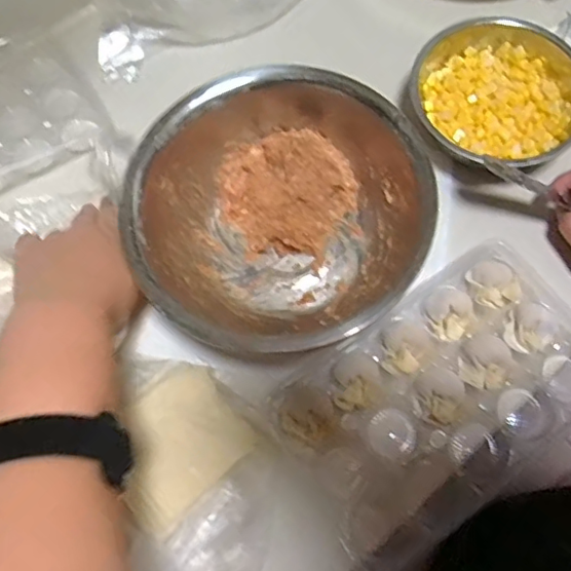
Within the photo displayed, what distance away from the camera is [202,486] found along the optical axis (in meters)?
0.412

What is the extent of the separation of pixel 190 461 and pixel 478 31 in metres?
0.416

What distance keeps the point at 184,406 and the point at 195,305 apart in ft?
0.233

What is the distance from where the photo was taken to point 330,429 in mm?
420

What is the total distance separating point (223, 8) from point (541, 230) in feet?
1.097

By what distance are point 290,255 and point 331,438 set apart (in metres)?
0.145

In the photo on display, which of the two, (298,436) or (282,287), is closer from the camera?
(298,436)

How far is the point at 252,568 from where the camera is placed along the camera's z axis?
0.402 m

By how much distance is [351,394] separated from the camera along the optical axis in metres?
0.416

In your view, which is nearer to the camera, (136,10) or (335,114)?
(335,114)

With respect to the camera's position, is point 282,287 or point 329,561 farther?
point 282,287

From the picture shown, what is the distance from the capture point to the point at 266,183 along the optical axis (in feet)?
1.522

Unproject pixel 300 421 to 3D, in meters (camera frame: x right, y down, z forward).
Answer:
(0.012, 0.093, 0.416)

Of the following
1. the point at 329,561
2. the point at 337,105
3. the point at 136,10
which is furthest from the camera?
the point at 136,10

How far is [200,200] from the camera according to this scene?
482mm

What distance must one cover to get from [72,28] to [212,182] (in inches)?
8.65

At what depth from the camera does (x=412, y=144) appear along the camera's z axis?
40.9cm

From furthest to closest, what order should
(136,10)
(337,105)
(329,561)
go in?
(136,10)
(337,105)
(329,561)

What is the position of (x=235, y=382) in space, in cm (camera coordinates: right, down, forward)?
(-3.6, 7.0, 44.6)

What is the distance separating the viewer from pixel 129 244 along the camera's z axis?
1.319 ft

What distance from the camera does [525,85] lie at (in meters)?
0.477

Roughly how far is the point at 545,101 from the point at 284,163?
0.227 metres

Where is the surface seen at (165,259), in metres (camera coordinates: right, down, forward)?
(-0.085, -0.020, 0.432)
